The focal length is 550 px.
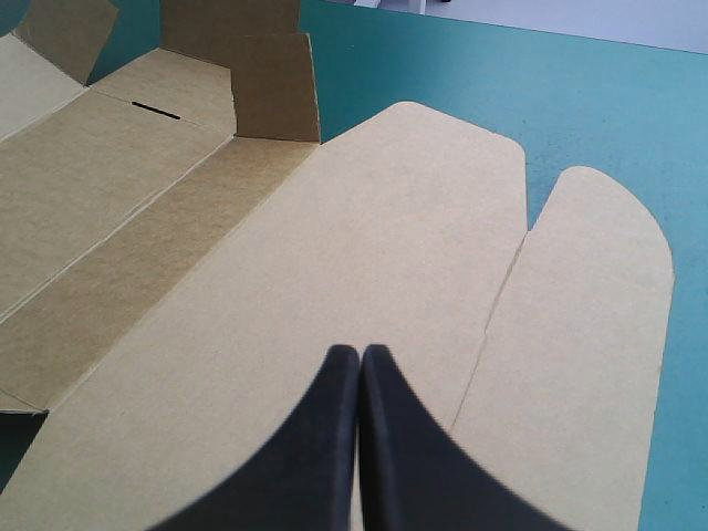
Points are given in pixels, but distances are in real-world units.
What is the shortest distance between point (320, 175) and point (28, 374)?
0.248 m

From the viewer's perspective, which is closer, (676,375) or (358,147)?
(676,375)

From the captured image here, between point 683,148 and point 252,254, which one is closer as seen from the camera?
point 252,254

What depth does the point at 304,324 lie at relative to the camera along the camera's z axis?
0.344 metres

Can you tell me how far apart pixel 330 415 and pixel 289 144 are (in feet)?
1.359

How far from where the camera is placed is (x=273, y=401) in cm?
30.5

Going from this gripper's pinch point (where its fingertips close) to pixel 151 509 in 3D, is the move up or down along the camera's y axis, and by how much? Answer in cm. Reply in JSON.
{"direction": "down", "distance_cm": 9.5}

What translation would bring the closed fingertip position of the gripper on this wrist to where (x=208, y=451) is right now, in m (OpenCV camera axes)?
(-0.075, 0.077, 0.160)

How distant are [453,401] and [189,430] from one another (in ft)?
0.472

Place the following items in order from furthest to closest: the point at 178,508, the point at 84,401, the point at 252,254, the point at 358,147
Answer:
the point at 358,147
the point at 252,254
the point at 84,401
the point at 178,508

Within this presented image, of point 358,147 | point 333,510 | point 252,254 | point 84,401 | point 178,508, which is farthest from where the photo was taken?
point 358,147

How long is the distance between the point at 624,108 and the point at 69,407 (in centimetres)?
53.6

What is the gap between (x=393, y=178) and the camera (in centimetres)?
45.3

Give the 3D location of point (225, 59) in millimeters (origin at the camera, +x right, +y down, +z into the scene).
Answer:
(-120, -170, 518)

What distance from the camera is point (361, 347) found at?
33.0cm

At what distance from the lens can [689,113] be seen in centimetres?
54.0

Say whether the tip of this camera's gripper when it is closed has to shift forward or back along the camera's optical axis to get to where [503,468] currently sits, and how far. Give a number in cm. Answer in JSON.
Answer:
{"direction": "forward", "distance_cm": 15.9}

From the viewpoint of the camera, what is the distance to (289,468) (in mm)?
73

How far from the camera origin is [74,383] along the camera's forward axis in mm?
309

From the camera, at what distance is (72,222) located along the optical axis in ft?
1.314

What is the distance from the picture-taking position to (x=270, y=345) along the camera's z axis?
13.04 inches

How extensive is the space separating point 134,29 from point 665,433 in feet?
2.175

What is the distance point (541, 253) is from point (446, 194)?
0.089 meters

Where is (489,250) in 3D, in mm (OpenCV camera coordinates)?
(99, 8, 396)

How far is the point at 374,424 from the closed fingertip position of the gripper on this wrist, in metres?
0.035

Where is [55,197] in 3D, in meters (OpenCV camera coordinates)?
(-0.225, -0.032, 0.419)

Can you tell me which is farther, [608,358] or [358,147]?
[358,147]
